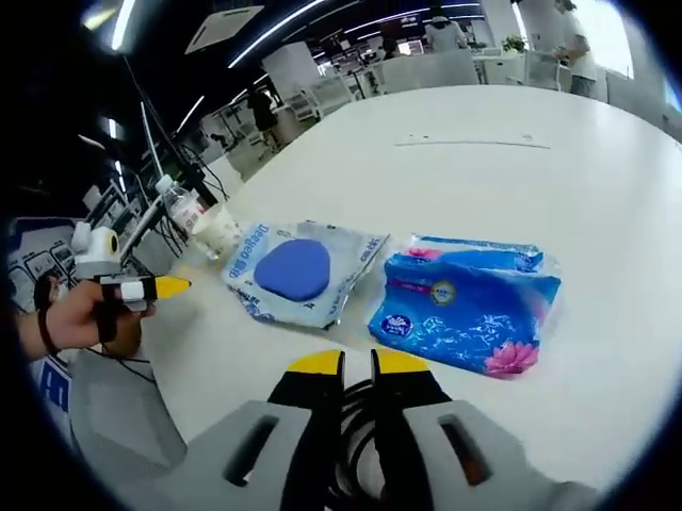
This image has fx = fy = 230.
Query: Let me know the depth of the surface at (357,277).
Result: 19 centimeters
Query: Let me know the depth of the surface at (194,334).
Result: 25 centimeters
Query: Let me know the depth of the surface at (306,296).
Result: 21 centimeters
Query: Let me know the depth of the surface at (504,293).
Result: 13 centimeters
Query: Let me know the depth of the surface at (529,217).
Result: 18 centimeters
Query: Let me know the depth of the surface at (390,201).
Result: 28 centimeters
